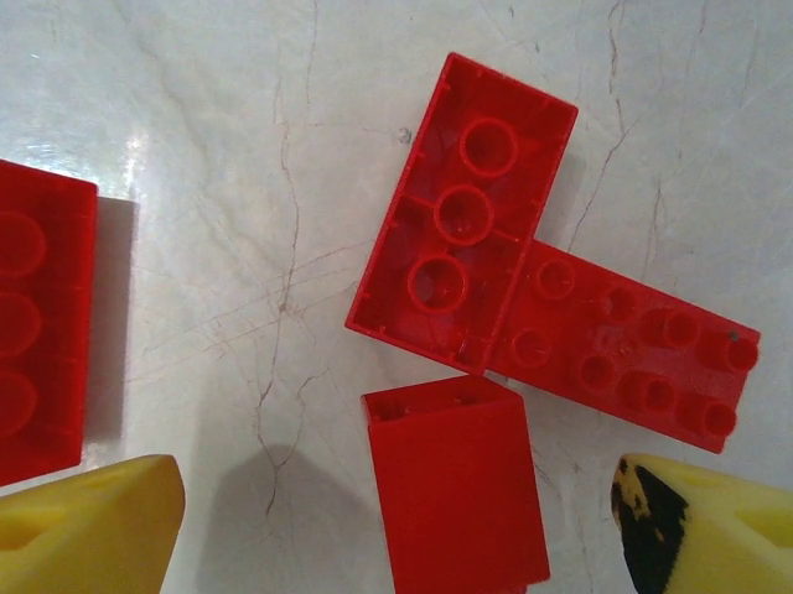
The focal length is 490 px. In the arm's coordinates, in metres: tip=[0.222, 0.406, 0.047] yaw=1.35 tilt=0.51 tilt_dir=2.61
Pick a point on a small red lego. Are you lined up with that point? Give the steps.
Small red lego: pixel (456, 485)
Where the gripper would land: (397, 479)
Offset right in the picture: about 0.013 m
Offset up in the picture: about -0.002 m
Picture right, in the arm's axes = (cos(yaw), sin(yaw)) = (cos(1.35), sin(1.35)) = (0.219, 0.976)
Picture up, in the arm's axes = (-sin(yaw), cos(yaw)) = (-0.976, 0.219)
Move = offset right * picture right + offset up * picture up = 0.013 * (0.219, 0.976) + (-0.002) * (-0.976, 0.219) = (0.005, 0.012) m
Target = tip + move = (0.222, 0.406) + (0.005, 0.012) = (0.227, 0.418) m
Distance to move = sqrt(0.005^2 + 0.012^2) = 0.013 m
Lined up (within 0.02 m)? 0.013 < 0.02, so yes
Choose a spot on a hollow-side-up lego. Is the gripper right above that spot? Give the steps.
Hollow-side-up lego: pixel (461, 264)
Where the gripper would land: (397, 479)
Offset right in the picture: about 0.016 m
Offset up in the picture: about 0.043 m
Picture right, in the arm's axes = (cos(yaw), sin(yaw)) = (cos(1.35), sin(1.35)) = (0.219, 0.976)
Picture up, in the arm's axes = (-sin(yaw), cos(yaw)) = (-0.976, 0.219)
Move = offset right * picture right + offset up * picture up = 0.016 * (0.219, 0.976) + 0.043 * (-0.976, 0.219) = (-0.038, 0.025) m
Target = tip + move = (0.222, 0.406) + (-0.038, 0.025) = (0.184, 0.431) m
Distance to move = sqrt((-0.038)^2 + 0.025^2) = 0.045 m
Lined up (within 0.02 m)? 0.045 >= 0.02, so no
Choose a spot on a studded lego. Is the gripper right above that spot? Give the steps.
Studded lego: pixel (626, 355)
Where the gripper would land: (397, 479)
Offset right in the picture: about 0.056 m
Offset up in the picture: about 0.022 m
Picture right, in the arm's axes = (cos(yaw), sin(yaw)) = (cos(1.35), sin(1.35)) = (0.219, 0.976)
Picture up, in the arm's axes = (-sin(yaw), cos(yaw)) = (-0.976, 0.219)
Move = offset right * picture right + offset up * picture up = 0.056 * (0.219, 0.976) + 0.022 * (-0.976, 0.219) = (-0.009, 0.059) m
Target = tip + move = (0.222, 0.406) + (-0.009, 0.059) = (0.213, 0.465) m
Distance to move = sqrt((-0.009)^2 + 0.059^2) = 0.060 m
Lined up (within 0.02 m)? 0.060 >= 0.02, so no
